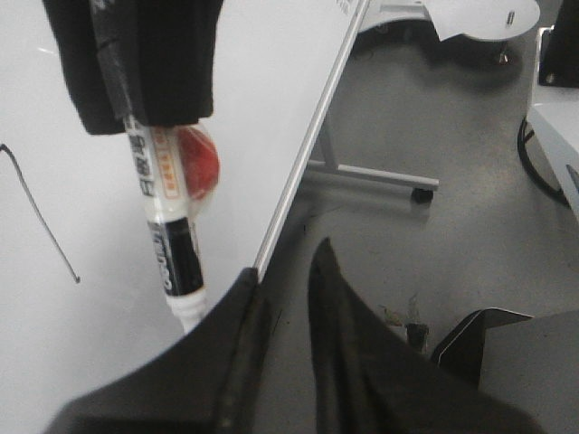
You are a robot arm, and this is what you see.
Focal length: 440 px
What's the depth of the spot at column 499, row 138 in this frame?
132.2 cm

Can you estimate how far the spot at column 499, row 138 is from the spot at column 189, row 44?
136.1 cm

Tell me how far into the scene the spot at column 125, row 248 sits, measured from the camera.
38.1 cm

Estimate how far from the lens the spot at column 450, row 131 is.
137.1 cm

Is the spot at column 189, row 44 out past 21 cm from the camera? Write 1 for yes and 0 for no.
0

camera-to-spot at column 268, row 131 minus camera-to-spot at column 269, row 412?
-53.1 cm

